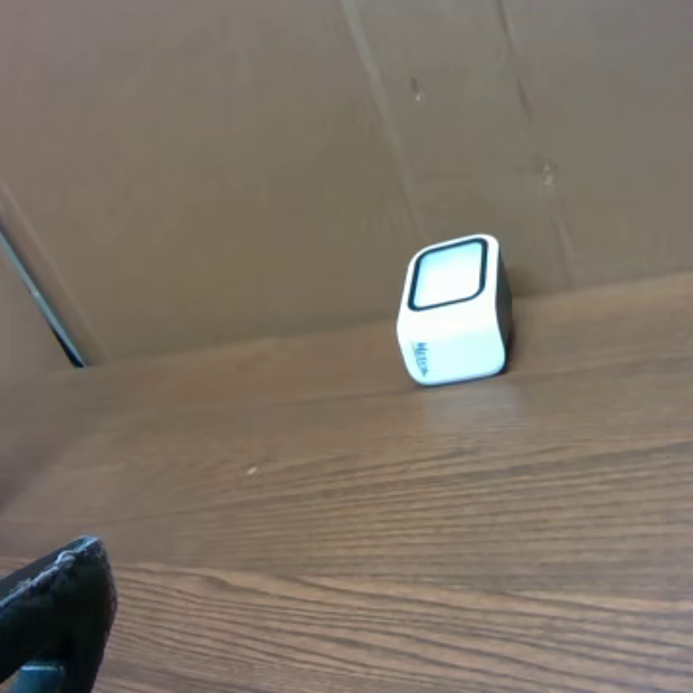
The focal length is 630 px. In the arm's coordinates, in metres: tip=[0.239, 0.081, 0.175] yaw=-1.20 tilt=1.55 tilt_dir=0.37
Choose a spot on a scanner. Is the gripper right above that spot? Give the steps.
Scanner: pixel (453, 310)
Where the gripper would land: below the image
Error right in the image ≈ -0.013 m
Error up in the image ≈ 0.415 m
Image right, in the arm's axes = (cos(yaw), sin(yaw)) = (cos(-1.20), sin(-1.20)) = (0.362, -0.932)
Image up, in the arm's axes = (-sin(yaw), cos(yaw)) = (0.932, 0.362)
Move = error right × image right + error up × image up = -0.013 × (0.362, -0.932) + 0.415 × (0.932, 0.362) = (0.382, 0.162) m
New position = tip + move = (0.239, 0.081) + (0.382, 0.162) = (0.621, 0.243) m
Length of the move = √(0.382² + 0.162²) = 0.415 m
Lined up (within 0.02 m)? 0.415 ≥ 0.02, so no
